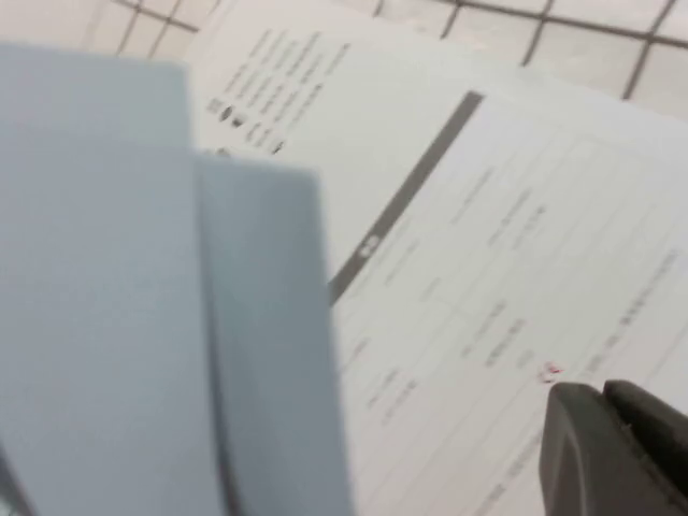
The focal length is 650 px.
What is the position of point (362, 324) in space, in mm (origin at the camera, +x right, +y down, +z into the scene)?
(9, 24, 268)

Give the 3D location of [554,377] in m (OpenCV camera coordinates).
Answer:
(0.071, 0.037, 0.217)

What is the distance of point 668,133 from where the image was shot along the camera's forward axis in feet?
0.711

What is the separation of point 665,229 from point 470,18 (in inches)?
5.18

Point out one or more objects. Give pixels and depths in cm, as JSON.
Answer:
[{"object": "book", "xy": [473, 259], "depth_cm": 24.3}]

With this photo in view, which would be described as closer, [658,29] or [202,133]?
[658,29]

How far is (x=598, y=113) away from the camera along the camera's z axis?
0.234 metres

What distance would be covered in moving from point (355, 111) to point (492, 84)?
2.64 inches

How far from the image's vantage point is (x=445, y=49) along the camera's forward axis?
28.9 centimetres

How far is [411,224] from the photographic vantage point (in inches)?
10.40

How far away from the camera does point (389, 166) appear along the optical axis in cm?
28.0

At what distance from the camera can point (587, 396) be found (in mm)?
103

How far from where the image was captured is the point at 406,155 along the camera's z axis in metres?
0.276

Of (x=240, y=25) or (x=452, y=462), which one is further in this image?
(x=240, y=25)

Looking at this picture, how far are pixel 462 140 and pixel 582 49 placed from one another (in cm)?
5.4

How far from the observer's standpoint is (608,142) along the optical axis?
0.227 m

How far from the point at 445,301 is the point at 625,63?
0.352ft
